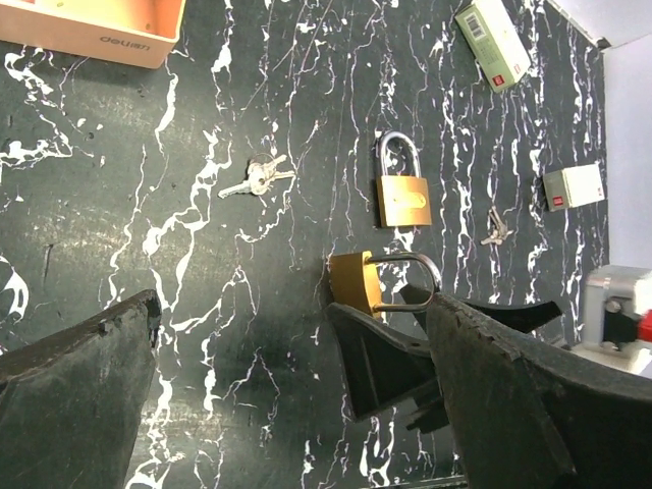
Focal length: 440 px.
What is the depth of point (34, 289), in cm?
27.0
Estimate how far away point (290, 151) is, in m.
0.39
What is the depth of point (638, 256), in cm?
72.6
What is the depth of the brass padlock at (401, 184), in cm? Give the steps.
Actual size ≈ 9.9 cm
Edges: (396, 132), (406, 225)
Apparent size = √((406 − 396)² + (225 − 132)²) = 94 px
Distance from the camera = focal length × actual size ÷ apparent size = 440 × 9.9 ÷ 94 = 46.3 cm
